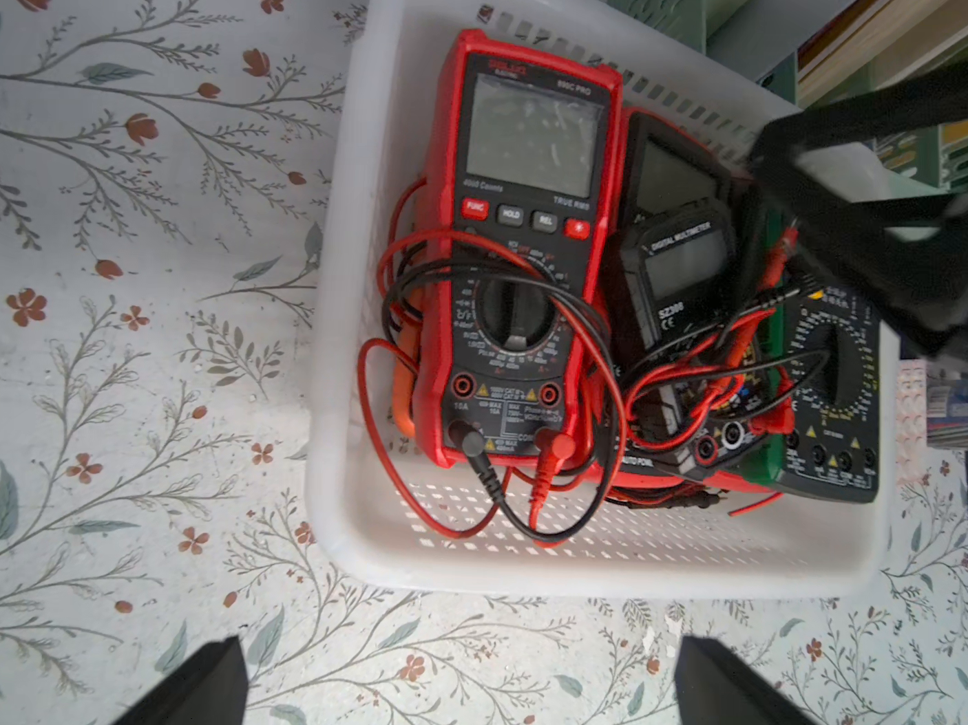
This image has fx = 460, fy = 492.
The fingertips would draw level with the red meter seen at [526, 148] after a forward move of 6.3 inches.
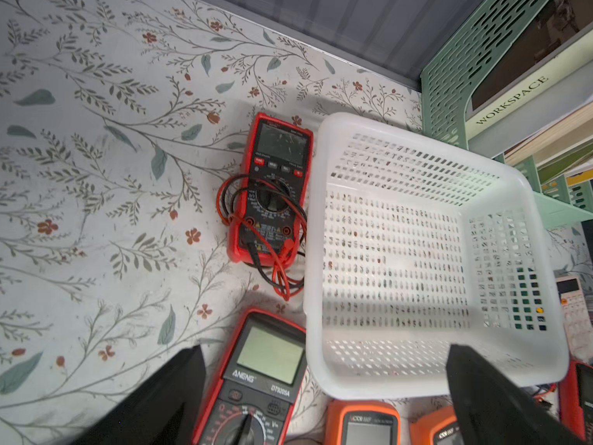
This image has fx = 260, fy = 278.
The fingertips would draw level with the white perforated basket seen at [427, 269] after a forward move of 10.3 inches.
